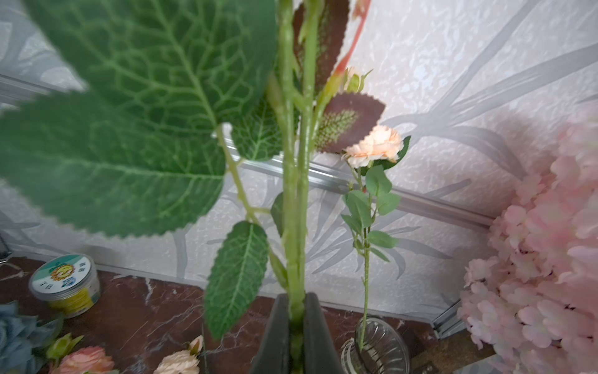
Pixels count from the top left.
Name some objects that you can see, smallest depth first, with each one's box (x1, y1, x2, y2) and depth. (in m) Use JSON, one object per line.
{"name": "peach artificial rose", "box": [343, 125, 403, 168], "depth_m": 0.258}
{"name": "pink artificial flower", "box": [517, 306, 557, 348], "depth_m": 0.268}
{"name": "pink artificial flower", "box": [505, 285, 542, 306], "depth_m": 0.314}
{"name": "pink artificial flower", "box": [510, 253, 540, 282], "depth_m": 0.326}
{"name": "pink artificial flower", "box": [467, 317, 492, 343], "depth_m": 0.358}
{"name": "pink artificial flower", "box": [516, 175, 546, 205], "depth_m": 0.369}
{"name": "clear glass vase", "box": [341, 318, 411, 374], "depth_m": 0.378}
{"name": "pink artificial flower", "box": [465, 257, 500, 286], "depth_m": 0.403}

